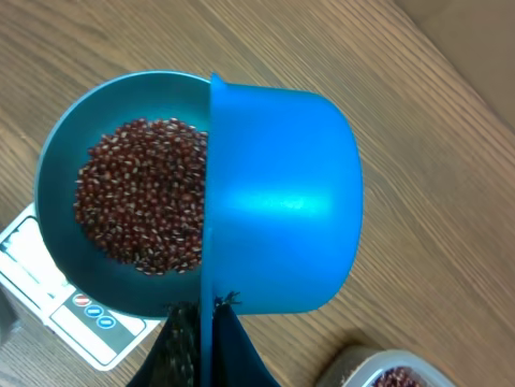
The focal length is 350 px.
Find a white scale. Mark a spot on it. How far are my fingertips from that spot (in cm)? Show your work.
Where the fingertips would meet: pixel (210, 320), depth ≈ 9.5 cm
White scale: pixel (101, 332), depth ≈ 30.7 cm
Forward = object depth − fingertip depth = 30.7 − 9.5 = 21.2 cm
Right of the fingertips ≈ -9.7 cm
Down from the fingertips ≈ 9.0 cm
Straight-line distance = √(forward² + right² + down²) = √(21.2² + (-9.7)² + 9.0²) = 25.0 cm
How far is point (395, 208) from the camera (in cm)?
37.0
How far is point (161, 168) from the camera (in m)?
0.282
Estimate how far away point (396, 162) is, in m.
0.371
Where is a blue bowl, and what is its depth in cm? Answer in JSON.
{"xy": [151, 95], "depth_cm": 26.2}
